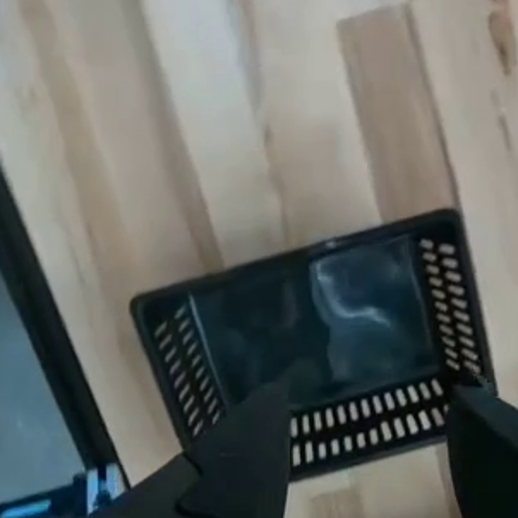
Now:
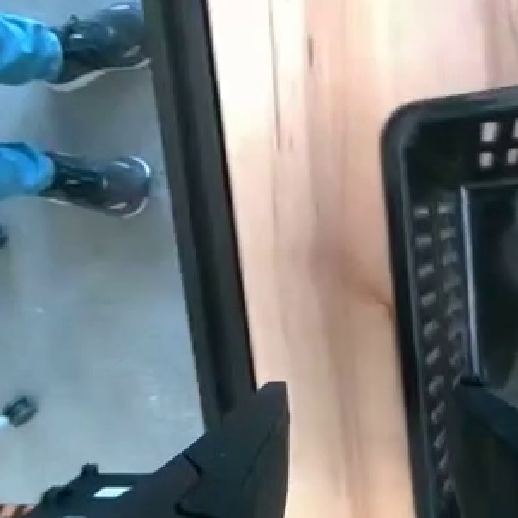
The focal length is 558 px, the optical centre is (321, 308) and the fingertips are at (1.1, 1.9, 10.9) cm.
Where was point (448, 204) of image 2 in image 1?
[183, 311]
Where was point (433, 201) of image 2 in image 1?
[170, 319]
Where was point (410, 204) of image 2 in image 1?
[151, 334]
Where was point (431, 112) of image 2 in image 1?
[154, 295]
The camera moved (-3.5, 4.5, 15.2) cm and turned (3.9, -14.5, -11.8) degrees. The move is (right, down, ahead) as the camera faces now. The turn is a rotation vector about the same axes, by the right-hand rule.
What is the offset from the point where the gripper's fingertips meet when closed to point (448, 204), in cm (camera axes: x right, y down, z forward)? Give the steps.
Same point in image 1: (183, 311)
Lens distortion: small
With the camera's turn undone = (183, 311) rotated by (-3.9, 14.5, 11.8) degrees = (324, 335)
Disparity in y = 335 - 204 = 131 px
Pixels from centre = 335 - 308 = 27 px
Depth = (focal length · move down - pixels from centre · move ahead) / disparity = (558 · 4.5 - 27 · 15.2) / 131 = (2511 - 410.4) / 131 = 2100.6 / 131 = 16.0 cm
Right of the camera = (x - centre x) · depth / focal length = (448 - 321) · 16.0 / 558 = 3.6 cm
Down from the camera = (y - centre y) · depth / focal length = (204 - 308) · 16.0 / 558 = -3.0 cm
From the fingertips = (right, down, depth) - fingertips = (3.6, -3.0, 16.0) - (1.1, 1.9, 10.9) = (2.5, -4.9, 5.1) cm
Is that point where the fingertips would close? no
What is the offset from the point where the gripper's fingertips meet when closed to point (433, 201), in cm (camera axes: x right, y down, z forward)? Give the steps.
Same point in image 1: (170, 319)
Lens distortion: small
With the camera's turn undone = (170, 319) rotated by (-3.9, 14.5, 11.8) degrees = (311, 340)
Disparity in y = 340 - 201 = 139 px
Pixels from centre = 340 - 308 = 32 px
Depth = (focal length · move down - pixels from centre · move ahead) / disparity = (558 · 4.5 - 32 · 15.2) / 139 = (2511 - 486.4) / 139 = 2024.6 / 139 = 14.6 cm
Right of the camera = (x - centre x) · depth / focal length = (433 - 321) · 14.6 / 558 = 2.9 cm
Down from the camera = (y - centre y) · depth / focal length = (201 - 308) · 14.6 / 558 = -2.8 cm
From the fingertips = (right, down, depth) - fingertips = (2.9, -2.8, 14.6) - (1.1, 1.9, 10.9) = (1.8, -4.7, 3.7) cm
Is that point where the fingertips would close? no
